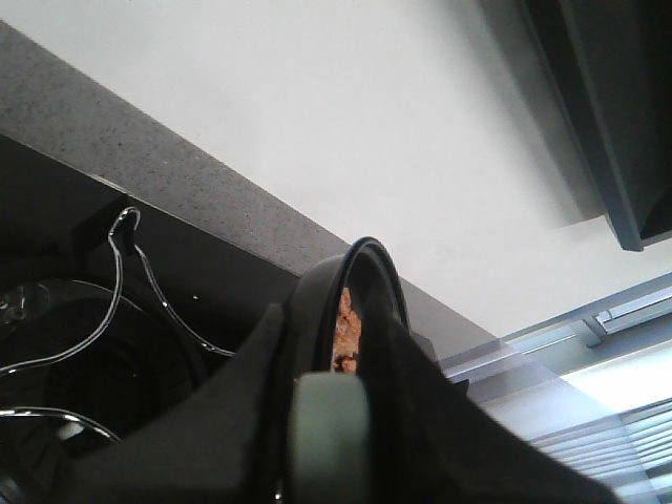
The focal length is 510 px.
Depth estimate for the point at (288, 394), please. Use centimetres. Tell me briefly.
9.5 cm.
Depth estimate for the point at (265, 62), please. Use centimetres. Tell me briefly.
43.1 cm.
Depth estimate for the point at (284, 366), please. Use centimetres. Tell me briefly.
10.2 cm.
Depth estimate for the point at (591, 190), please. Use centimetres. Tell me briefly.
71.1 cm.
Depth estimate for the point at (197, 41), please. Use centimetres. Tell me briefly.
40.4 cm.
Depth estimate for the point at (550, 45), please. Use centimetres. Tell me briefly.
40.3 cm.
